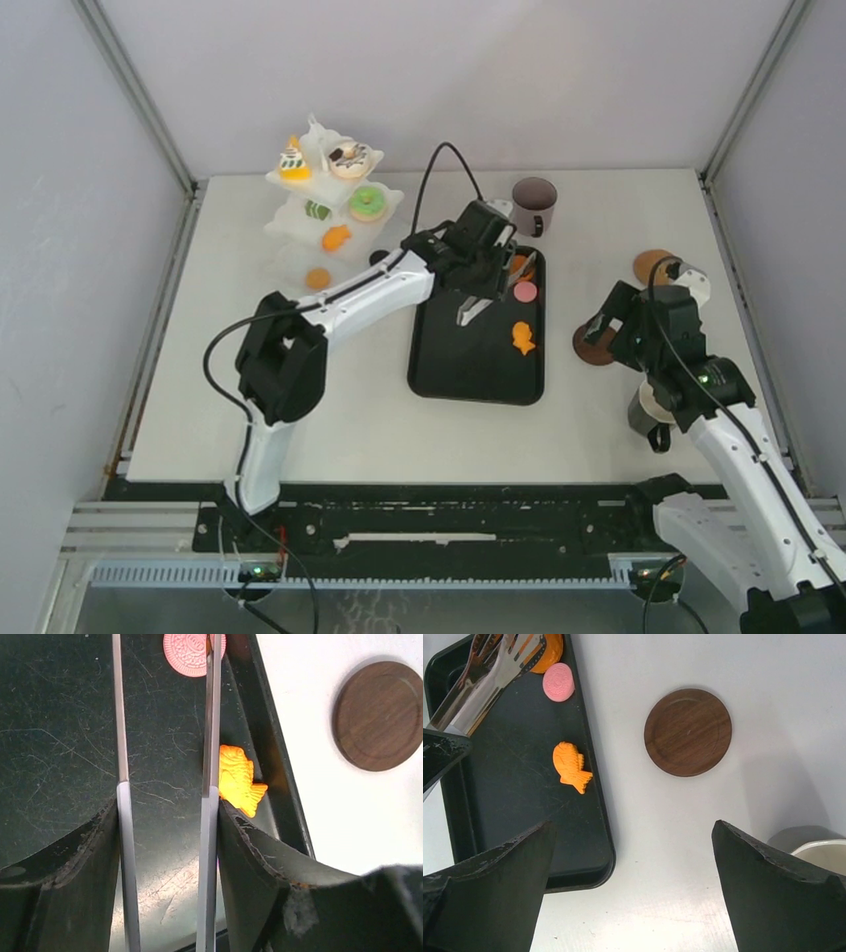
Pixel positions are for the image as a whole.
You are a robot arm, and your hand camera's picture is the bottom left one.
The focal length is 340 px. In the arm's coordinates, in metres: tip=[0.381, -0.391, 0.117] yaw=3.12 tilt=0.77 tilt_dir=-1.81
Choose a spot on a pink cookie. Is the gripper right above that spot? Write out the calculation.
Pink cookie: pixel (183, 643)
Where the gripper would land: (142, 771)
Offset right in the image: about 0.029 m
Offset up in the image: about 0.090 m
Image right, in the arm's axes = (cos(yaw), sin(yaw)) = (cos(3.12), sin(3.12)) = (-1.000, 0.022)
Image up, in the arm's axes = (-sin(yaw), cos(yaw)) = (-0.022, -1.000)
Move = offset right * image right + offset up * image up = 0.029 * (-1.000, 0.022) + 0.090 * (-0.022, -1.000) = (-0.031, -0.089) m
Target = tip + move = (0.381, -0.391) + (-0.031, -0.089) = (0.350, -0.480) m
Distance to move = sqrt((-0.031)^2 + (-0.089)^2) = 0.094 m
Lined up (within 0.02 m)? 0.094 >= 0.02, so no
